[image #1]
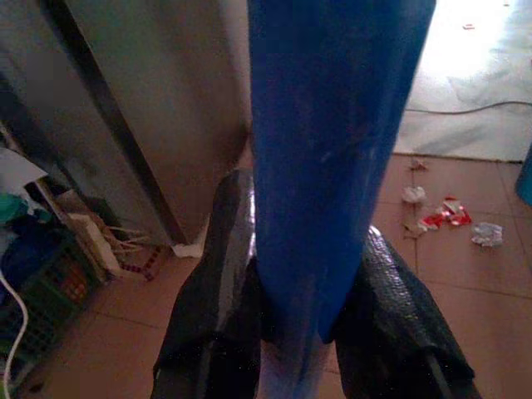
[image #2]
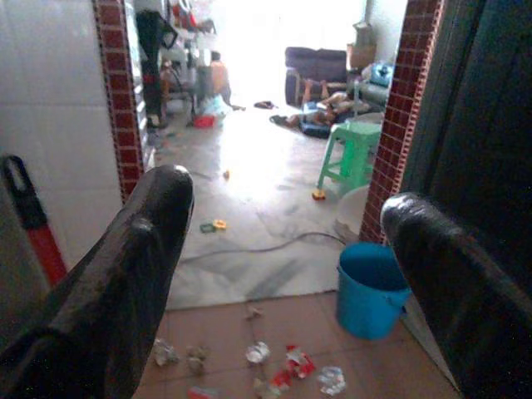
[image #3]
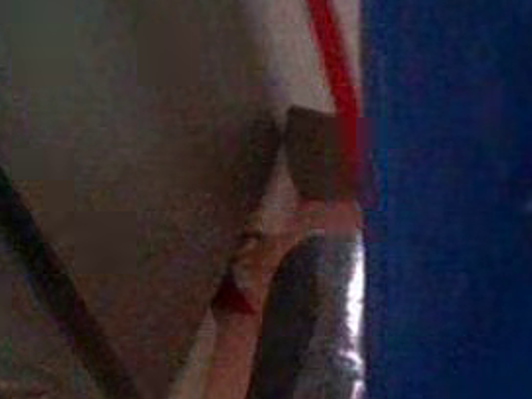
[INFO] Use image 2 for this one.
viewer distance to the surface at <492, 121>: 108.6cm
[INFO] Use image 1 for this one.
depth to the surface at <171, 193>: 86.5cm
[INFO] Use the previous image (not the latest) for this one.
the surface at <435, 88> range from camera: 108.0cm
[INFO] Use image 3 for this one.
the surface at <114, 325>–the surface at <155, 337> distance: 8.6cm
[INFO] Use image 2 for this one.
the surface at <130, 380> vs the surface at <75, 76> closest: the surface at <130, 380>
